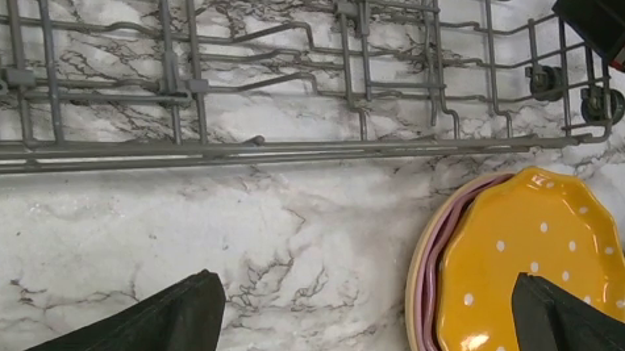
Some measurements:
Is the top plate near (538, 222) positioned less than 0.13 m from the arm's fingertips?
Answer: no
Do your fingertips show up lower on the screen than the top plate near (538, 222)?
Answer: yes
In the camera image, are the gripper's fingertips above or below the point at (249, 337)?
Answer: above
